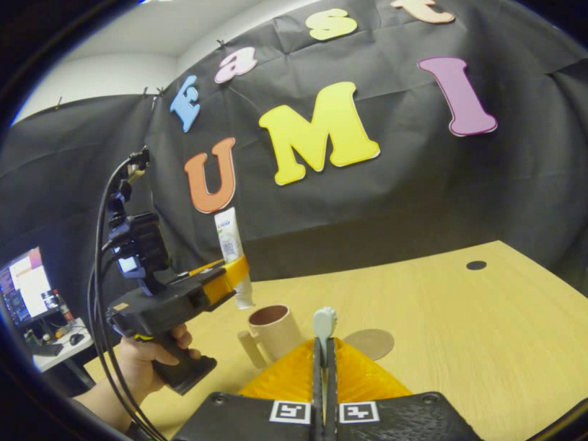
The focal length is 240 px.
How much depth separates the toothbrush at <324, 326> from the round coaster at <369, 343>? Round it.
I'd say 0.18 m.
What depth would a depth sensor at the camera report for the desktop at <499, 332>? Round it.
The depth is 0.19 m.
How much greater is the camera distance to the spot at <472, 162> than to the cup at <274, 329>? Round it.
0.15 m.
Which of the spot at <306, 357> or the spot at <486, 268> is the shorter distance from the camera?
The spot at <306, 357>.
In this image, which is closer: the spot at <317, 237> or the spot at <205, 155>?
The spot at <317, 237> is the nearer one.
How far from the camera would you say the spot at <498, 232> is? Round it.
0.46 m, roughly.
What distance separates the spot at <418, 382> from the camera? Round it.
0.19 m, roughly.
